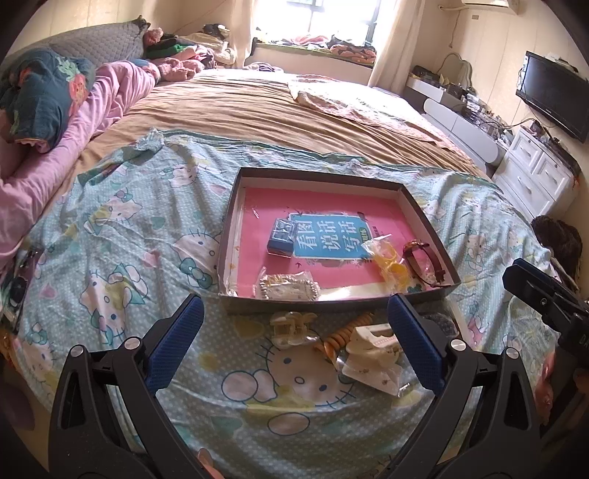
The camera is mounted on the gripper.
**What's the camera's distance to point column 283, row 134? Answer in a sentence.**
The z-distance from the camera to point column 283, row 134 is 55.0 cm.

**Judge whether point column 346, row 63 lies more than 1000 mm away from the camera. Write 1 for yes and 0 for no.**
1

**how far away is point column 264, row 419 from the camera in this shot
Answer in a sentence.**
Along the camera's viewing axis, point column 264, row 419 is 15.1 cm out.

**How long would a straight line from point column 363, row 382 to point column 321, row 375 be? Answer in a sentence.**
The direct distance between point column 363, row 382 and point column 321, row 375 works out to 4.2 cm.

